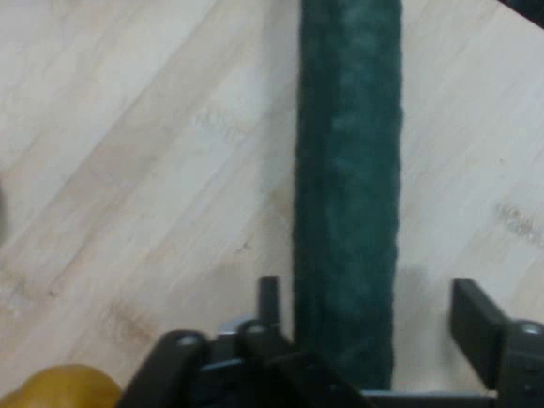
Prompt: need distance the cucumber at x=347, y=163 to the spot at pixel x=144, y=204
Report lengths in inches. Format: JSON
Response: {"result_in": 3.8}

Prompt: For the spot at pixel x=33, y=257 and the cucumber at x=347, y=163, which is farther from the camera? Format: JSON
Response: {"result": "spot at pixel x=33, y=257"}

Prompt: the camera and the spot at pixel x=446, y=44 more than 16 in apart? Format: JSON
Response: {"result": false}

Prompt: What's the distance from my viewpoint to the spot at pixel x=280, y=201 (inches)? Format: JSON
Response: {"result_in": 9.1}

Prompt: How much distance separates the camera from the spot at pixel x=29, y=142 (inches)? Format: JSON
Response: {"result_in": 9.6}

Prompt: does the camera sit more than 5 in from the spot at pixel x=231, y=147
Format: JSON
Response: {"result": true}

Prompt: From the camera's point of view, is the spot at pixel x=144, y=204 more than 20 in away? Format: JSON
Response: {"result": false}

